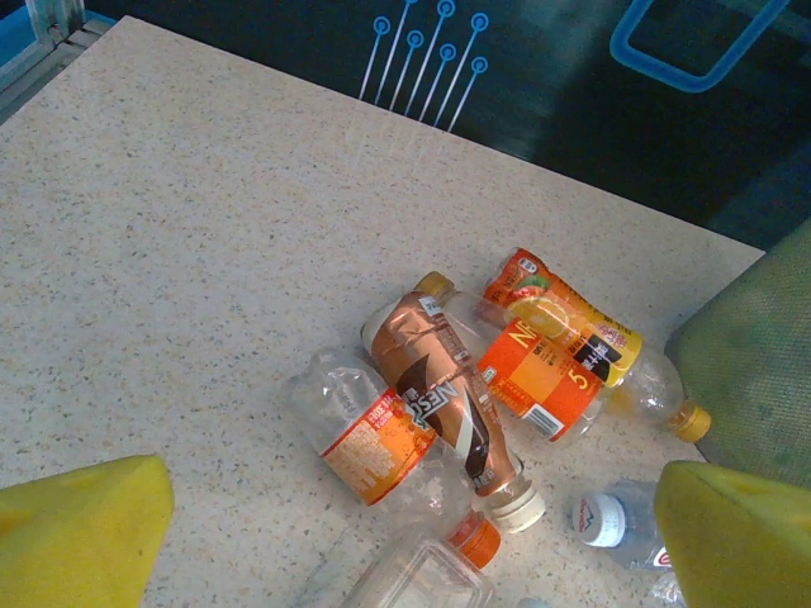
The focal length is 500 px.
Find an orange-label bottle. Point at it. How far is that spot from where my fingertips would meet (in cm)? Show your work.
Where the fingertips would meet: pixel (412, 484), depth ≈ 9.3 cm
Orange-label bottle: pixel (536, 294), depth ≈ 38.2 cm
Ahead = object depth - fingertip depth = 38.2 - 9.3 = 28.9 cm
Right of the fingertips ≈ 10.0 cm
Down from the fingertips ≈ -4.1 cm
Distance = sqrt(ahead^2 + right^2 + down^2) = sqrt(28.9^2 + 10.0^2 + (-4.1)^2) = 30.9 cm
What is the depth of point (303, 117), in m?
0.511
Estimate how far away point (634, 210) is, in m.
0.625
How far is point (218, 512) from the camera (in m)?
0.275
